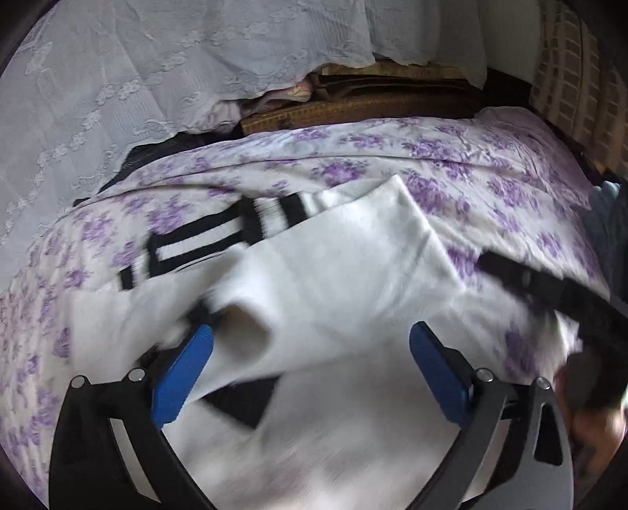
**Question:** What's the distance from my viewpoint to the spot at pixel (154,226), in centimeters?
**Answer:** 27.2

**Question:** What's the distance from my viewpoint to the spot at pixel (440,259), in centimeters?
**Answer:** 18.4

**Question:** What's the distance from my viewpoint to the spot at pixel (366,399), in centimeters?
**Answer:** 12.9

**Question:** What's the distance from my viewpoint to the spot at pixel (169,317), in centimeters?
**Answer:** 17.7

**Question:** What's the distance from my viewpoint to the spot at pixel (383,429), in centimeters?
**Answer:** 11.4

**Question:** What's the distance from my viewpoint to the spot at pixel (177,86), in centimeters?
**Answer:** 33.5

